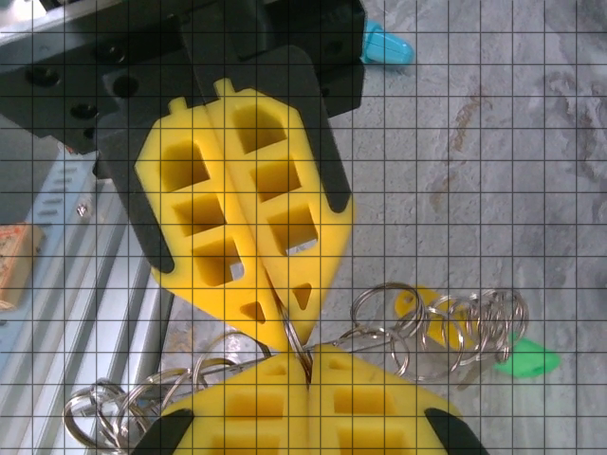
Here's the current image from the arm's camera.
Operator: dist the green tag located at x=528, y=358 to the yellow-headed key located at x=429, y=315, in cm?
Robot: 4.8 cm.
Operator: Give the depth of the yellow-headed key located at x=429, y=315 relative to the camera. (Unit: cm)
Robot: 17.8 cm.
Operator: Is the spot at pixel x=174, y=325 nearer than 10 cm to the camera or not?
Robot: No.
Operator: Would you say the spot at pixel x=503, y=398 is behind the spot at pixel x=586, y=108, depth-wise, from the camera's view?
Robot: No.
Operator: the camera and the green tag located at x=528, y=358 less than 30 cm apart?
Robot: Yes.
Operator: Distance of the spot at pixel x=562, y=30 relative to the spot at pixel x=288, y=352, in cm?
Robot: 36.7 cm.
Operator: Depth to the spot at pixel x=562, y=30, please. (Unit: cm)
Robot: 30.7 cm.
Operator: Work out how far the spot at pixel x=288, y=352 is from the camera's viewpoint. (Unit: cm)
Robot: 8.8 cm.
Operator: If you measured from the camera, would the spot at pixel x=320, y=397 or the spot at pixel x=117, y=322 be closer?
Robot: The spot at pixel x=320, y=397.
